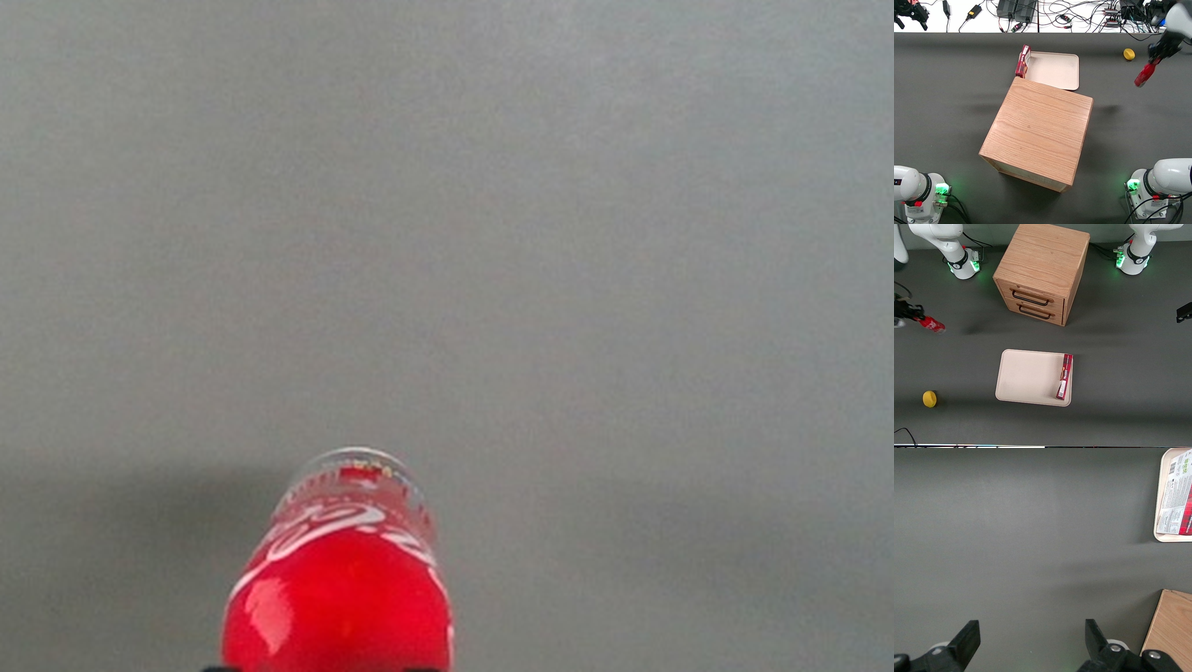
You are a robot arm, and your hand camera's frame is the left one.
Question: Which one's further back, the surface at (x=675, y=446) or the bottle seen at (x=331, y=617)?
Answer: The surface at (x=675, y=446).

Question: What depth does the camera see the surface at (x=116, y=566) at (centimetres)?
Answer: 48.3 centimetres.

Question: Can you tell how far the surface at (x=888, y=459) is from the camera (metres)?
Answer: 0.509 metres.

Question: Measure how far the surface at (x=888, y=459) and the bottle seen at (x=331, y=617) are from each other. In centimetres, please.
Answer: 44.0 centimetres.

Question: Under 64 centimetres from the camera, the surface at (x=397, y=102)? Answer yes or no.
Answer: Yes.

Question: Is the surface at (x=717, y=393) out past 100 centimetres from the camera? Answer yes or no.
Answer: No.

